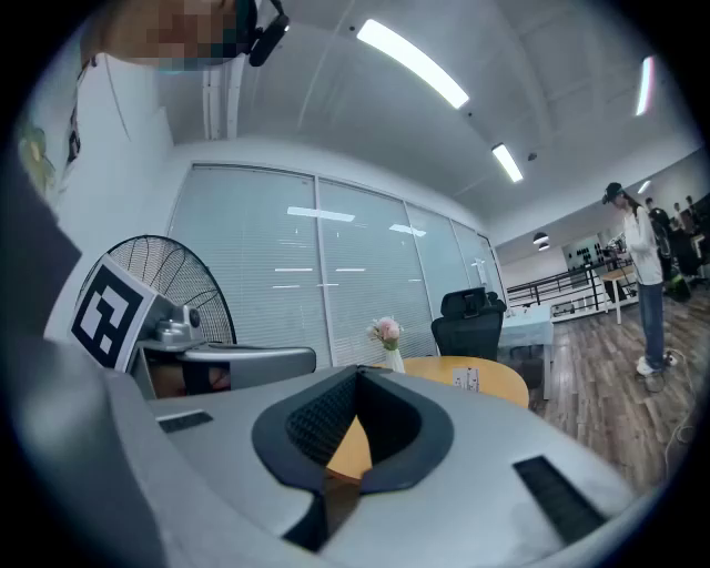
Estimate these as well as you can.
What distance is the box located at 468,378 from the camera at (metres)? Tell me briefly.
From the lens, the box located at 468,378 is about 0.433 metres away.
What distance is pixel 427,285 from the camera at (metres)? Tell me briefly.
From the lens, pixel 427,285 is about 1.736 metres away.
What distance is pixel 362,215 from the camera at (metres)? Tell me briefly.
From the lens, pixel 362,215 is about 1.534 metres away.
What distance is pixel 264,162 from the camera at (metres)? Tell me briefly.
From the lens, pixel 264,162 is about 1.181 metres away.
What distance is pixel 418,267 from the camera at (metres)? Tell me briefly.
From the lens, pixel 418,267 is about 1.740 metres away.
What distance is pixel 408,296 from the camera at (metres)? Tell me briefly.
From the lens, pixel 408,296 is about 1.552 metres away.
